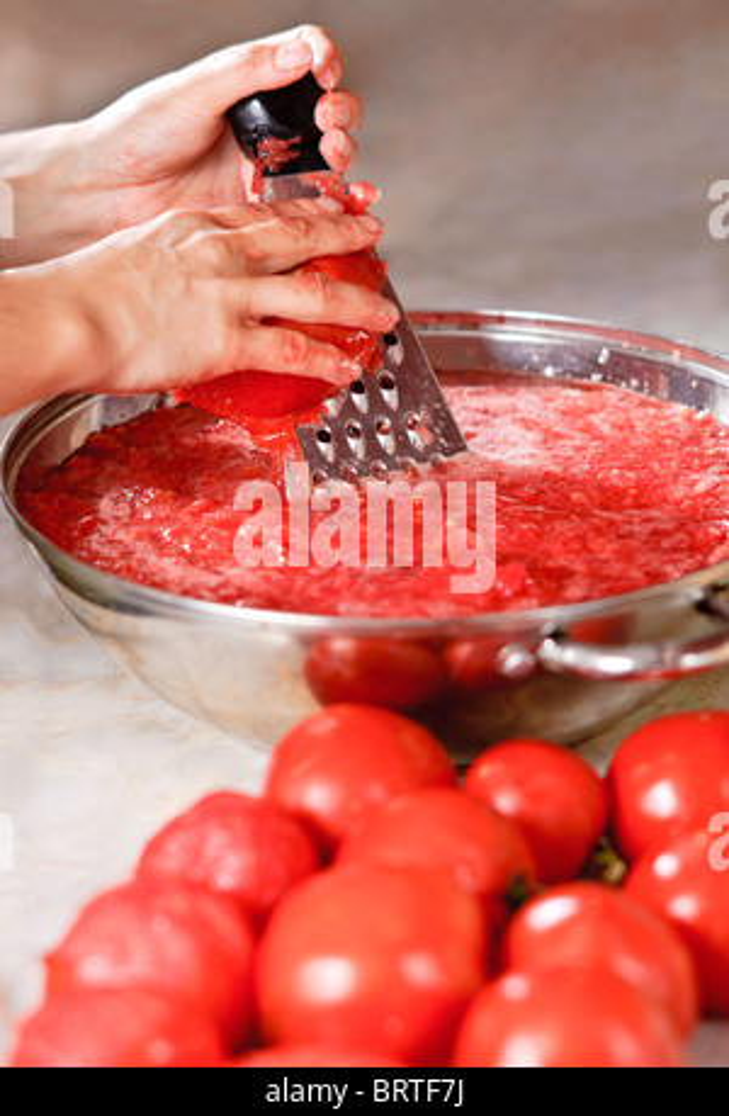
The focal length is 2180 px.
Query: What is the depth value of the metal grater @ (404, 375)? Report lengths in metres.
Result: The depth is 1.043m.
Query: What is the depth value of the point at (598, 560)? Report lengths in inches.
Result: That's 36.7in.
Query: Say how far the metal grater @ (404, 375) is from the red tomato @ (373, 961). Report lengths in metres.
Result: Around 0.391m, point to point.
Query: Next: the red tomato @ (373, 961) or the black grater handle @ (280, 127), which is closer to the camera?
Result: That's the red tomato.
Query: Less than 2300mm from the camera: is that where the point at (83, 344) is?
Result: Yes
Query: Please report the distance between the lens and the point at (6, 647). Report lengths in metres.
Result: I'd estimate 1.059m.
